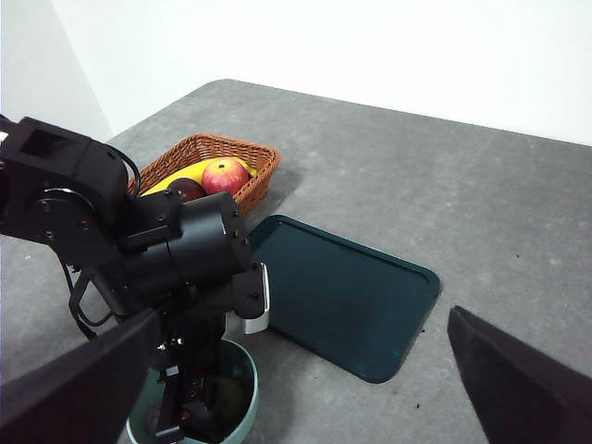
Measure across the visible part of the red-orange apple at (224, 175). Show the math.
True size ≈ 6.7 cm
Endpoints: (202, 175), (248, 175)
Apparent size = 248 - 202 = 46 px
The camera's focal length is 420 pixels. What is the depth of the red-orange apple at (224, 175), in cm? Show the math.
Distance = focal length · true size / apparent size = 420 · 6.7 / 46 = 61.2 cm
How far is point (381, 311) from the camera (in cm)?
48.1
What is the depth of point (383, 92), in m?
0.829
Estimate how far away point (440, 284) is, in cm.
50.3
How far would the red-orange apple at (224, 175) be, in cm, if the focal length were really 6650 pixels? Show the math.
Distance = focal length · true size / apparent size = 6650 · 6.7 / 46 = 968.6 cm
